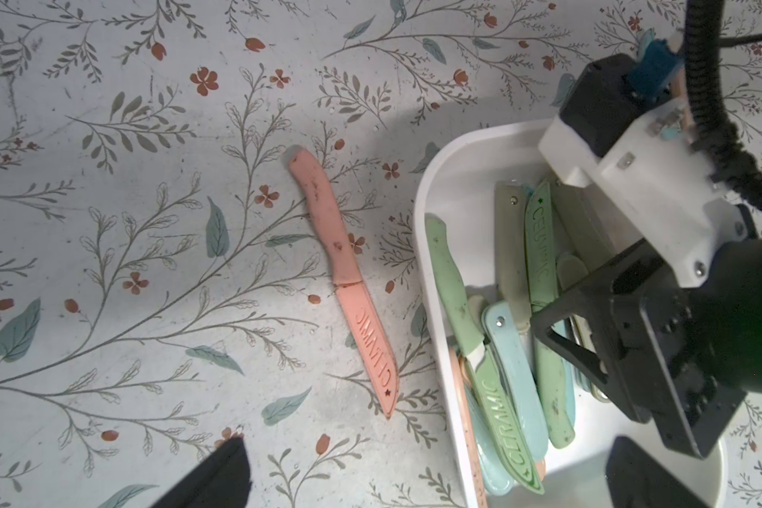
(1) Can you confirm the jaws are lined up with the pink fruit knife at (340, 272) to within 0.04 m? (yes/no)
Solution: no
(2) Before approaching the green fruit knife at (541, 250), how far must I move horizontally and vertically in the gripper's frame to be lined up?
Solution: right by 0.082 m / down by 0.032 m
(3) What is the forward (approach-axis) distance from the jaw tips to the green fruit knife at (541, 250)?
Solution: approximately 0.169 m
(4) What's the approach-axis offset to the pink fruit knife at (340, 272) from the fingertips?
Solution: approximately 0.141 m
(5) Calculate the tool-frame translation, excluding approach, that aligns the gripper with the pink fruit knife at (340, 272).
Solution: left by 0.055 m / down by 0.032 m
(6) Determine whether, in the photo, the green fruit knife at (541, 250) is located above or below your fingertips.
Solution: above
